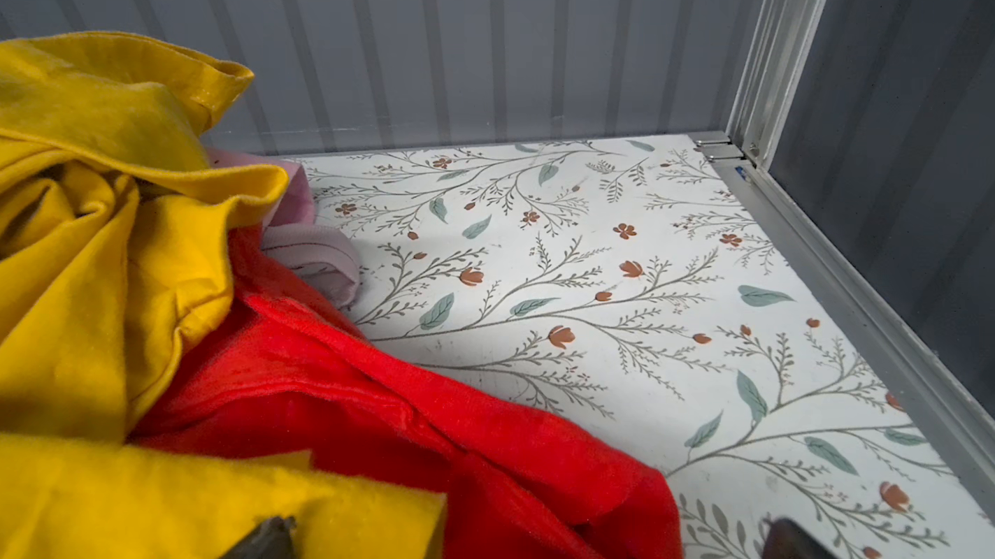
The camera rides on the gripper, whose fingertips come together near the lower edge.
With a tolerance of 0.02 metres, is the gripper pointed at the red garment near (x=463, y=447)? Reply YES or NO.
NO
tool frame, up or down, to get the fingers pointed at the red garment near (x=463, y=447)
Down
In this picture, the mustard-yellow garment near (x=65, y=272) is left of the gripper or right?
Left
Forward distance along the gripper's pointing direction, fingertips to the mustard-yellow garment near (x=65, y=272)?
6.4 centimetres
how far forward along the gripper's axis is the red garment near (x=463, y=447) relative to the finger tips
5.3 centimetres
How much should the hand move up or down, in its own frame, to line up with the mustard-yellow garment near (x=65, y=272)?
Up by 2.6 centimetres
